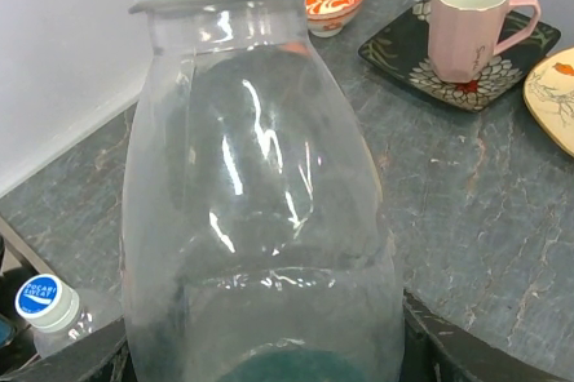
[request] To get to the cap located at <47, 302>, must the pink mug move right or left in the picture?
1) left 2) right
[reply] 1)
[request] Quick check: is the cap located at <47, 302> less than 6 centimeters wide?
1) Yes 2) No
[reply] 1)
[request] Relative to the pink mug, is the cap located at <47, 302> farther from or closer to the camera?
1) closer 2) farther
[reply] 1)
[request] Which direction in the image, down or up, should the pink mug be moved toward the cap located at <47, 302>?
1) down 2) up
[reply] 1)
